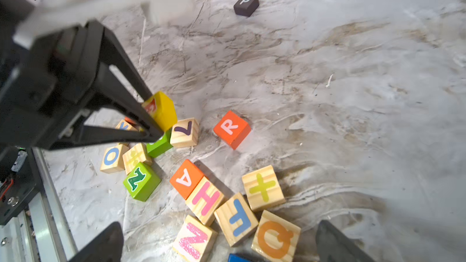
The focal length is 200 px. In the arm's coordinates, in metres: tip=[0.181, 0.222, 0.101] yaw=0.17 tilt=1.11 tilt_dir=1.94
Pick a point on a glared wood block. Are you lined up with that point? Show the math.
Glared wood block: at (263, 193)
Spot straight below the gripper: (255, 244)
Offset right in the image ≈ 0.011 m
Offset up in the image ≈ 0.036 m
Image right, in the arm's axes = (cos(yaw), sin(yaw)) = (cos(0.17), sin(0.17)) = (0.986, 0.169)
Image up, in the arm's axes = (-sin(yaw), cos(yaw)) = (-0.169, 0.986)
Move = offset right × image right + offset up × image up = 0.011 × (0.986, 0.169) + 0.036 × (-0.169, 0.986) = (0.005, 0.037) m
Goal = tip + move = (0.181, 0.222) + (0.005, 0.037) = (0.186, 0.259) m
Length of the move = √(0.005² + 0.037²) = 0.037 m
Lined up (within 0.02 m)? 0.037 ≥ 0.02, so no
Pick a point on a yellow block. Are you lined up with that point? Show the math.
Yellow block: at (159, 104)
Spot straight below the gripper: (255, 244)
Offset right in the image ≈ -0.062 m
Offset up in the image ≈ 0.097 m
Image right, in the arm's axes = (cos(yaw), sin(yaw)) = (cos(0.17), sin(0.17)) = (0.986, 0.169)
Image up, in the arm's axes = (-sin(yaw), cos(yaw)) = (-0.169, 0.986)
Move = offset right × image right + offset up × image up = -0.062 × (0.986, 0.169) + 0.097 × (-0.169, 0.986) = (-0.078, 0.085) m
Goal = tip + move = (0.181, 0.222) + (-0.078, 0.085) = (0.103, 0.307) m
Length of the move = √((-0.078)² + 0.085²) = 0.115 m
Lined up (within 0.02 m)? 0.115 ≥ 0.02, so no
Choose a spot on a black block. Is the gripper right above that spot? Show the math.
Black block: at (246, 5)
Spot straight below the gripper: (255, 244)
Offset right in the image ≈ 0.017 m (as if seen from straight overhead; perspective puts the point's pixel left of the landing spot)
Offset up in the image ≈ 0.305 m
Image right, in the arm's axes = (cos(yaw), sin(yaw)) = (cos(0.17), sin(0.17)) = (0.986, 0.169)
Image up, in the arm's axes = (-sin(yaw), cos(yaw)) = (-0.169, 0.986)
Move = offset right × image right + offset up × image up = 0.017 × (0.986, 0.169) + 0.305 × (-0.169, 0.986) = (-0.035, 0.304) m
Goal = tip + move = (0.181, 0.222) + (-0.035, 0.304) = (0.146, 0.526) m
Length of the move = √((-0.035)² + 0.304²) = 0.306 m
Lined up (within 0.02 m)? 0.306 ≥ 0.02, so no
